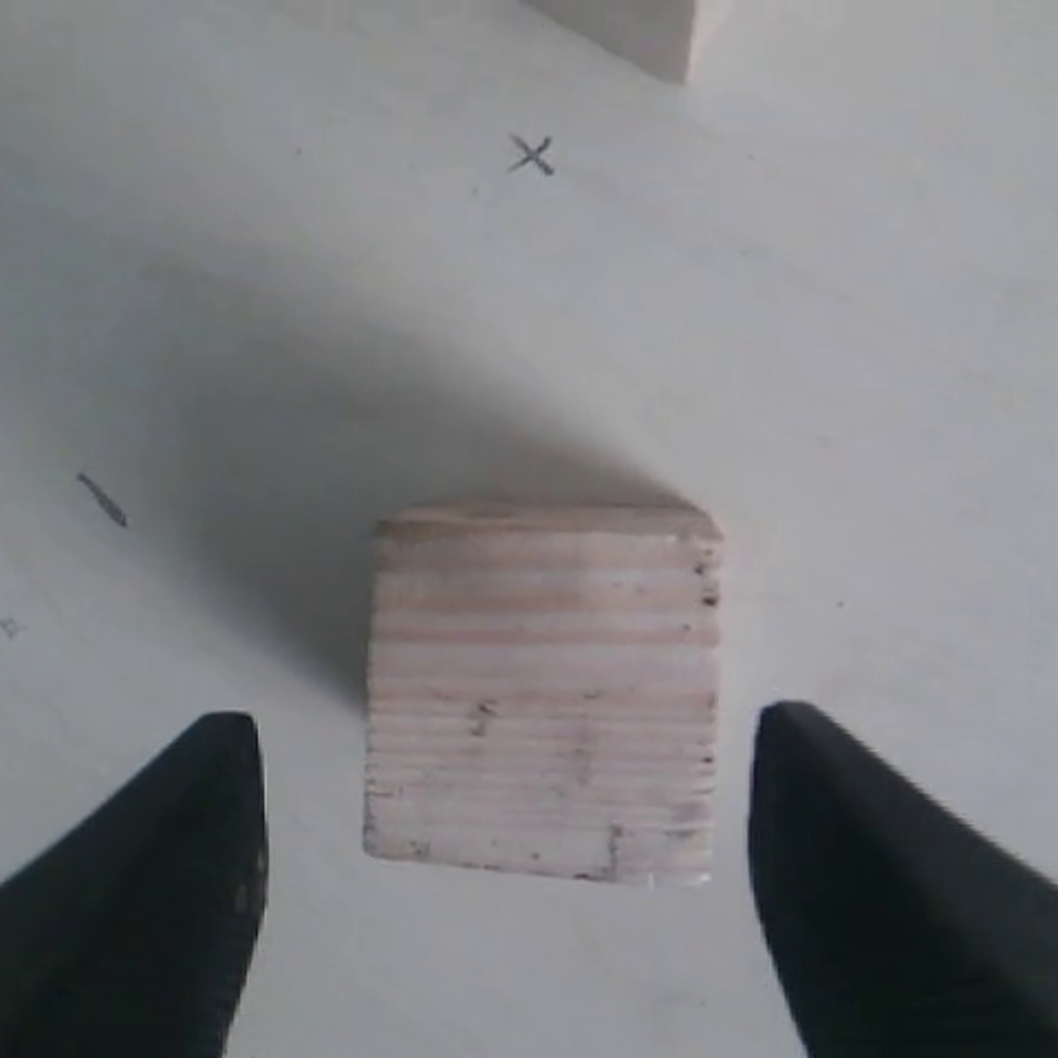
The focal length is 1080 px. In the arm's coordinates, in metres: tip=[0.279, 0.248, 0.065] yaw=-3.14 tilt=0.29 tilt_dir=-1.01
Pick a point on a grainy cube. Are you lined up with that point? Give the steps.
Grainy cube: at (545, 638)
Where the gripper would land: (542, 697)
Offset right in the picture ≈ 0.000 m
Offset up in the picture ≈ 0.008 m
Picture right, in the arm's axes = (cos(yaw), sin(yaw)) = (cos(-3.14), sin(-3.14)) = (-1.000, -0.002)
Picture up, in the arm's axes = (-sin(yaw), cos(yaw)) = (0.002, -1.000)
Move = offset right · picture right + offset up · picture up = 0.000 · (-1.000, -0.002) + 0.008 · (0.002, -1.000) = (0.000, -0.008) m
Goal = tip + move = (0.279, 0.248) + (0.000, -0.008) = (0.279, 0.240) m
Length of the move = √(0.000² + (-0.008)²) = 0.008 m
Lined up (within 0.02 m)? 0.008 < 0.02, so yes
